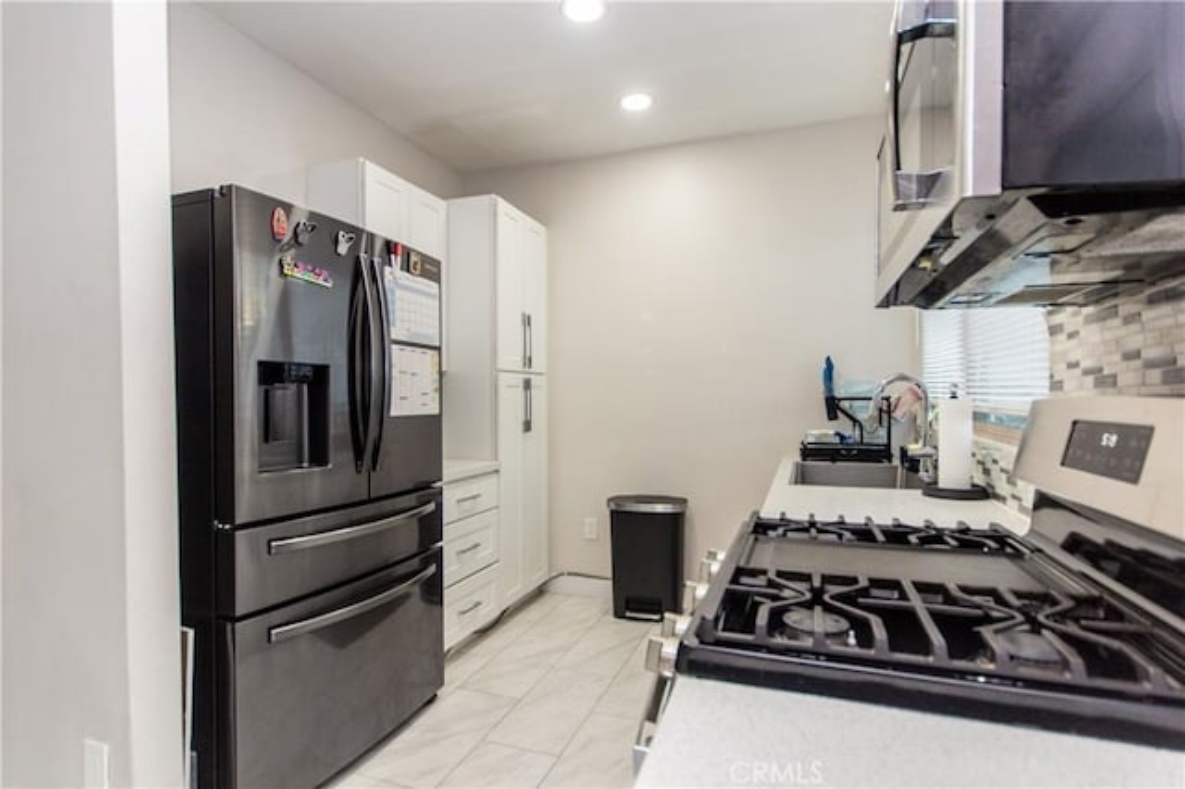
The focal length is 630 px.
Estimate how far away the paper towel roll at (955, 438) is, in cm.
170.8
